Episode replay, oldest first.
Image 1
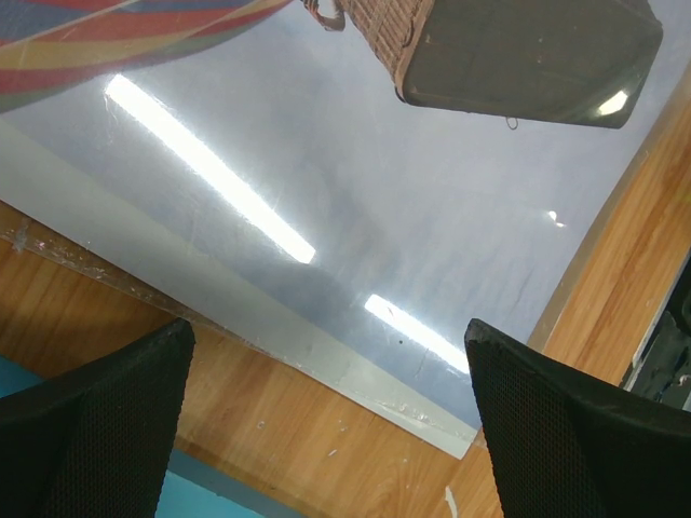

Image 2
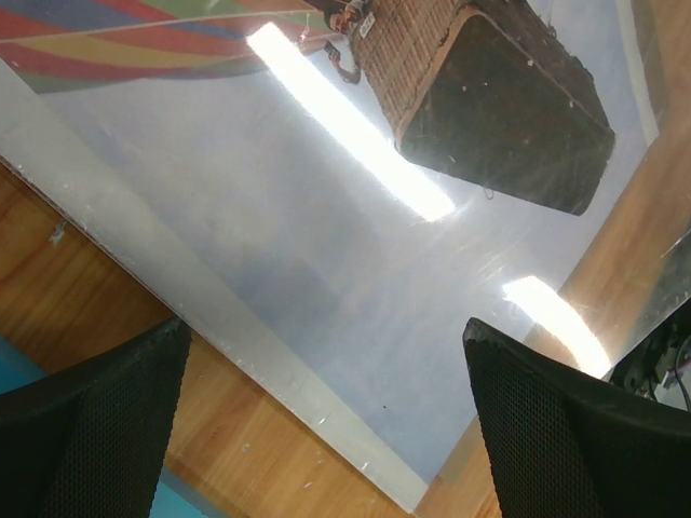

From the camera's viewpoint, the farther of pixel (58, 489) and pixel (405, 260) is pixel (405, 260).
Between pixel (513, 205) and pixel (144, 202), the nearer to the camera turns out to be pixel (144, 202).
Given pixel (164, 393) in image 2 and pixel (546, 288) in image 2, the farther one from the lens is pixel (546, 288) in image 2.
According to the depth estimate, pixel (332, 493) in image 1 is 199 millimeters from the camera.
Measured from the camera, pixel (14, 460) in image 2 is 63 millimeters away.
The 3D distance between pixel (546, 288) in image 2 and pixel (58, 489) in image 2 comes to 266 millimeters.
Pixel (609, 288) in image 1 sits 298 millimeters from the camera.
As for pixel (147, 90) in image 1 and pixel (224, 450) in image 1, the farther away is pixel (224, 450) in image 1.
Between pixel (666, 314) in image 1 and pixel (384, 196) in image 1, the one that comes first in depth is pixel (384, 196) in image 1.
